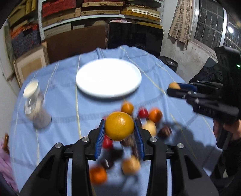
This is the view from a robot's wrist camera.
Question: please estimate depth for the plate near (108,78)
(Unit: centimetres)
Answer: 36.6 cm or so.

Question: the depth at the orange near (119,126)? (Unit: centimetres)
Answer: I'd estimate 10.1 cm.

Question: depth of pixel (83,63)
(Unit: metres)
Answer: It's roughly 0.462 m from the lens.

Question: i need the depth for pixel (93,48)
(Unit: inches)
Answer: About 44.0 in from the camera.

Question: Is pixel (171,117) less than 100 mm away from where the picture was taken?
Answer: no

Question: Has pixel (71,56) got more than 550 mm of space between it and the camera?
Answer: yes

